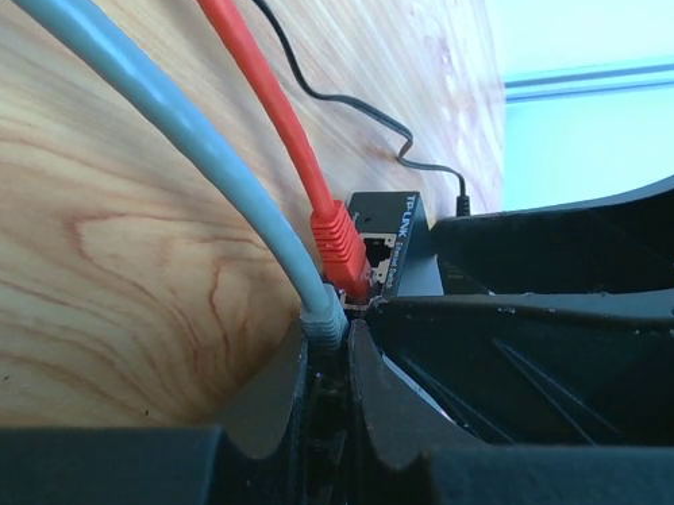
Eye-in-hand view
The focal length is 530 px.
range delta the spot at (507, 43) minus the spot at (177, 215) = 52.8 cm.
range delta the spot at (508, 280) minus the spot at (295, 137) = 8.7 cm.
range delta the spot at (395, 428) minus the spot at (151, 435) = 4.5 cm.
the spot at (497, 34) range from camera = 61.8 cm.
